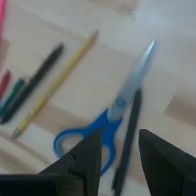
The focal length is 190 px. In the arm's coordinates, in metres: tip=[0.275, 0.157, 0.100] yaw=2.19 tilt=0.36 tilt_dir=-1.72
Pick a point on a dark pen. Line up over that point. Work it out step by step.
Dark pen: at (126, 142)
Going straight down, the gripper lands at: (136, 110)
Gap right in the picture ≈ -0.010 m
Gap up in the picture ≈ -0.040 m
Picture right, in the arm's axes = (cos(yaw), sin(yaw)) = (cos(2.19), sin(2.19)) = (-0.580, 0.814)
Picture up, in the arm's axes = (-sin(yaw), cos(yaw)) = (-0.814, -0.580)
Move = gap right × picture right + gap up × picture up = -0.010 × (-0.580, 0.814) + (-0.040) × (-0.814, -0.580) = (0.038, 0.015) m
New position = tip + move = (0.275, 0.157) + (0.038, 0.015) = (0.313, 0.172) m
Distance to move = √(0.038² + 0.015²) = 0.041 m
Lined up before moving (within 0.02 m)? 0.041 ≥ 0.02, so no
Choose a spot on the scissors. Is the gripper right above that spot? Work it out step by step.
Scissors: at (108, 124)
Going straight down, the gripper lands at: (136, 110)
Gap right in the picture ≈ -0.032 m
Gap up in the picture ≈ -0.018 m
Picture right, in the arm's axes = (cos(yaw), sin(yaw)) = (cos(2.19), sin(2.19)) = (-0.580, 0.814)
Picture up, in the arm's axes = (-sin(yaw), cos(yaw)) = (-0.814, -0.580)
Move = gap right × picture right + gap up × picture up = -0.032 × (-0.580, 0.814) + (-0.018) × (-0.814, -0.580) = (0.033, -0.016) m
New position = tip + move = (0.275, 0.157) + (0.033, -0.016) = (0.308, 0.141) m
Distance to move = √(0.033² + (-0.016)²) = 0.037 m
Lined up (within 0.02 m)? 0.037 ≥ 0.02, so no
